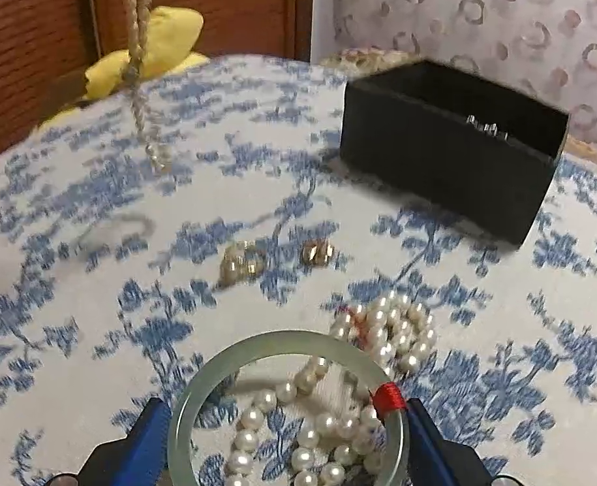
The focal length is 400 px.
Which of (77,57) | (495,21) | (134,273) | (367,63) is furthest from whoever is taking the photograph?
(495,21)

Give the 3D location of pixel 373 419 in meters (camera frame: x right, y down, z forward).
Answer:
(0.025, 0.056, 0.120)

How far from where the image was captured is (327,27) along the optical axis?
2.144 meters

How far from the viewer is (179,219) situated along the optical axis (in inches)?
8.36

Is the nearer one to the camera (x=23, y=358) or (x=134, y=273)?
(x=23, y=358)

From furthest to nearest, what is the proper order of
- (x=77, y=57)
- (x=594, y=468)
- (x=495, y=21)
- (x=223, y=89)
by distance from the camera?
1. (x=495, y=21)
2. (x=77, y=57)
3. (x=223, y=89)
4. (x=594, y=468)

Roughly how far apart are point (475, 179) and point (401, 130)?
0.050 m

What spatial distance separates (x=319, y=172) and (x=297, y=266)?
8.7 centimetres

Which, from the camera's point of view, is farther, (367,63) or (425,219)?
(367,63)

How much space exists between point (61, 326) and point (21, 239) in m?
0.086

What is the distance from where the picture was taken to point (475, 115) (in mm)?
293

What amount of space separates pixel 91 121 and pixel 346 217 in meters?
0.264

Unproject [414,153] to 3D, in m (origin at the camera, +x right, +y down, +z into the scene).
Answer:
(0.067, -0.053, 0.223)

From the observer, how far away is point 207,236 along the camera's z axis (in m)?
0.202

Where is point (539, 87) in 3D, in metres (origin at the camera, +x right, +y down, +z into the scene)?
(1.187, -0.816, 1.636)

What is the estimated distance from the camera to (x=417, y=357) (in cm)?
14.5

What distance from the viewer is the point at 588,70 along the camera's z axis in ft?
4.652

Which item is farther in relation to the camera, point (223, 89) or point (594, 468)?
point (223, 89)

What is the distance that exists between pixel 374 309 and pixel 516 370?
68 mm

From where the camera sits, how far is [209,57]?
1040mm

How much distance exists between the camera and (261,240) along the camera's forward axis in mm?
201

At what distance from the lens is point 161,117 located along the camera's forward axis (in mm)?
322

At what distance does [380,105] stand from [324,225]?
0.079m
